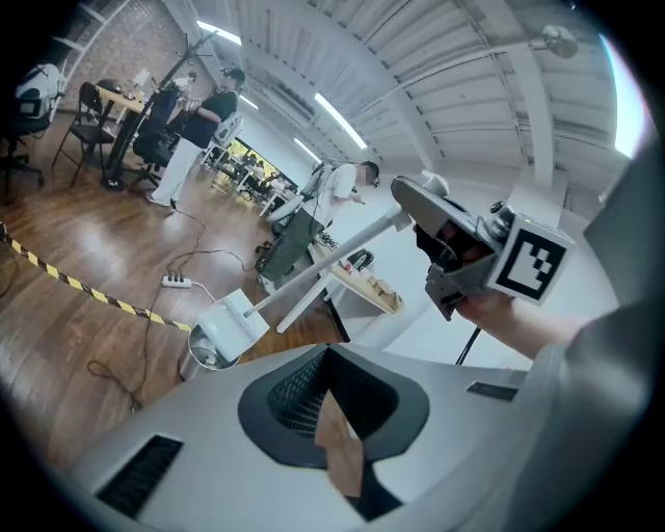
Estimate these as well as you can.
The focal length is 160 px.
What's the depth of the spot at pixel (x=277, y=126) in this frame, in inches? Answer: 157.6
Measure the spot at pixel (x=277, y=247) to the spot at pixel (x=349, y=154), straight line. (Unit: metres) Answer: 4.365
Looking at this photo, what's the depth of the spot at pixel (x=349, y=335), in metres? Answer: 1.870
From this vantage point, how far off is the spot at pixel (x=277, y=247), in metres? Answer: 1.580
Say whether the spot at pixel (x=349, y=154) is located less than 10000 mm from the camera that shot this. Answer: yes
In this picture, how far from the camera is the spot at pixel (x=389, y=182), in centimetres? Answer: 301.5
